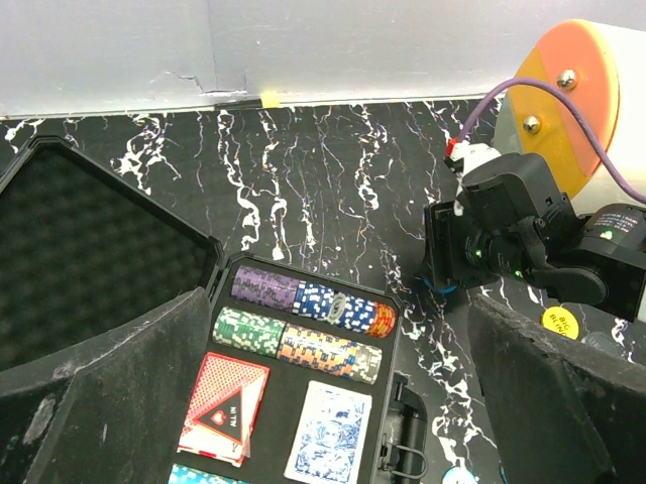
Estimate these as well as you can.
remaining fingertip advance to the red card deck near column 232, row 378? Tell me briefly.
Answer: Roughly 9.1 cm ahead of the tips.
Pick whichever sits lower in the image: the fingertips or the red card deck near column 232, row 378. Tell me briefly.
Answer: In the image, the red card deck near column 232, row 378 appears lower than the fingertips.
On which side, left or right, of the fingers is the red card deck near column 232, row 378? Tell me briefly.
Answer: Pretty sure it's left.
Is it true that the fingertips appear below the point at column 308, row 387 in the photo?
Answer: No.
